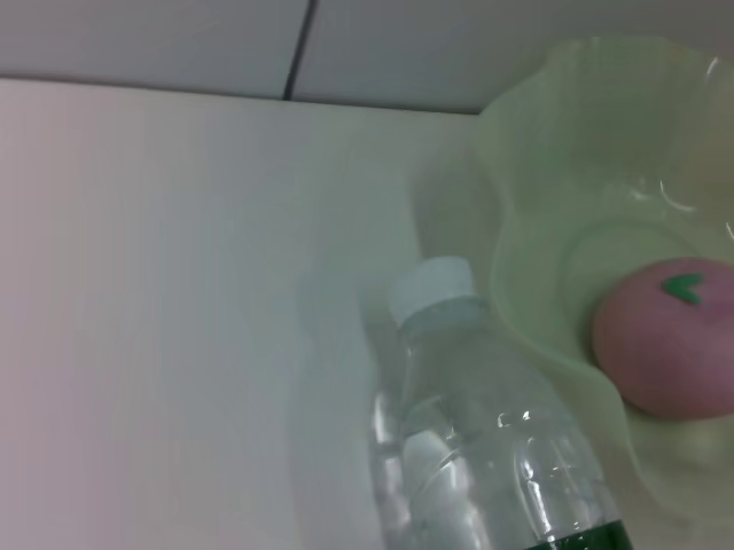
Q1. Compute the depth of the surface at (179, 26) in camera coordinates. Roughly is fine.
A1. 0.27 m.

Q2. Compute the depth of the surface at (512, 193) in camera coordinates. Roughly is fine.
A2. 0.32 m.

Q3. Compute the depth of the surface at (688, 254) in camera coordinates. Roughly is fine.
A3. 0.33 m.

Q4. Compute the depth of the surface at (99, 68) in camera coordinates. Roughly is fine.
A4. 0.28 m.

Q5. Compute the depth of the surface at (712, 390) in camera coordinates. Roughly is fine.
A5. 0.26 m.

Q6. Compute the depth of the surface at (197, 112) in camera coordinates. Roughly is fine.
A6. 0.30 m.

